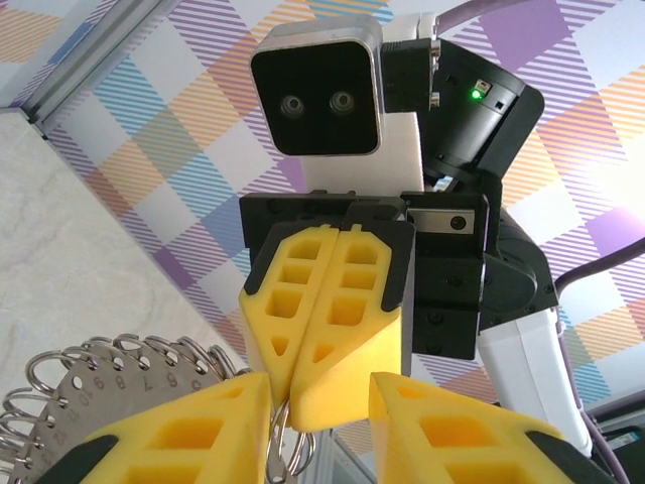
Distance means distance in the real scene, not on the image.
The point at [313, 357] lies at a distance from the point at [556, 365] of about 10 inches.
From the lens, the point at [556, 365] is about 11 inches away.
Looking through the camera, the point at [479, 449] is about 2 inches away.
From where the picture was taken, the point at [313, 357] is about 4 inches away.
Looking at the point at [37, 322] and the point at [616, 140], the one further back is the point at [616, 140].
